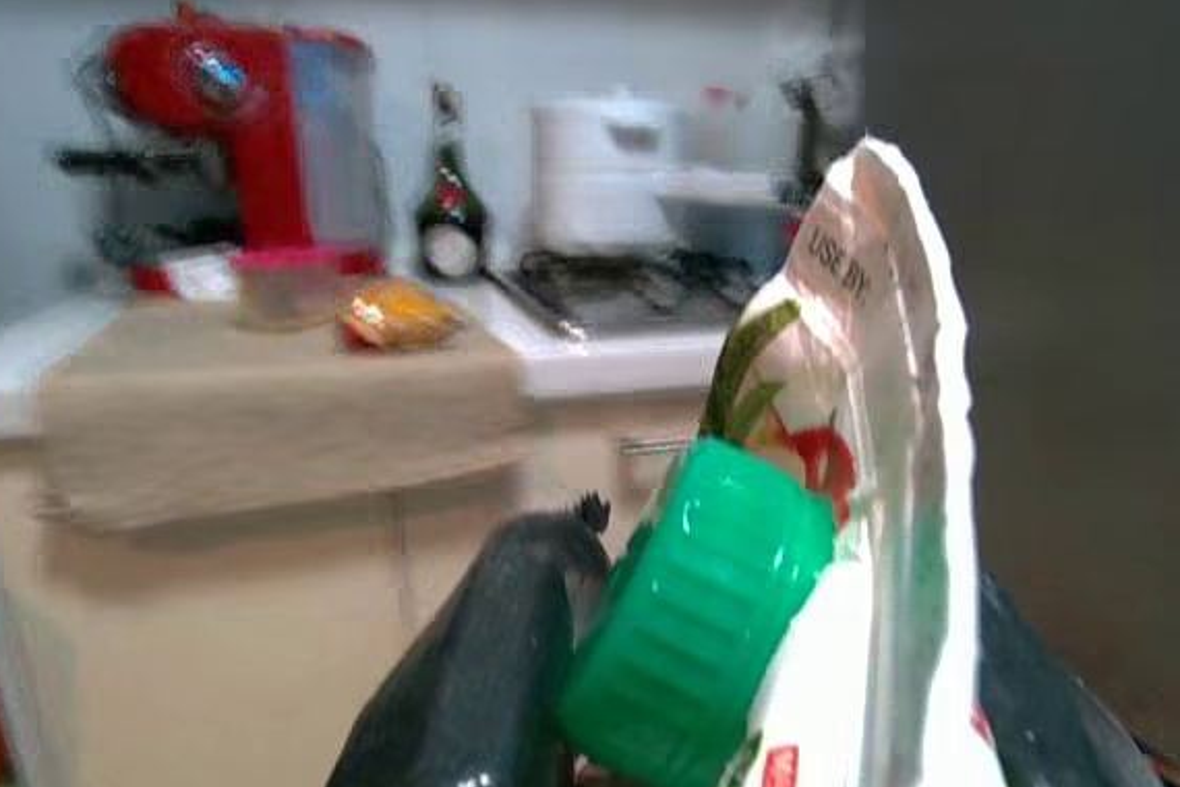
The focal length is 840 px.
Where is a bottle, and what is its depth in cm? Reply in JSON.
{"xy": [452, 216], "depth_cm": 99.6}
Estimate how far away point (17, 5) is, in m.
0.88
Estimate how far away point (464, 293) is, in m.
0.97
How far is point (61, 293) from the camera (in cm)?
96.1
